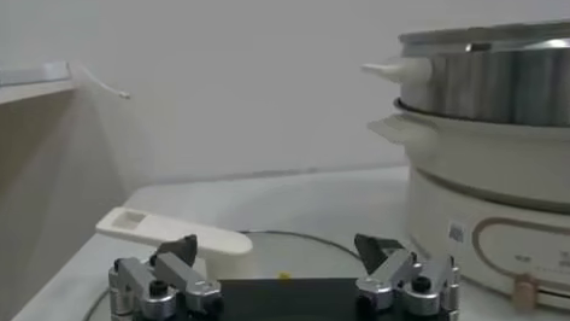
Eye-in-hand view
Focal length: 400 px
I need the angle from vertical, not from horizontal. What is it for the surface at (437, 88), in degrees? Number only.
2

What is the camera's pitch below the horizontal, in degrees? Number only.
16

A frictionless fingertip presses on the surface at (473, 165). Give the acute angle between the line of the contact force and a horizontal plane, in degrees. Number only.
4

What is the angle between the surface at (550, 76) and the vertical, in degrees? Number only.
4

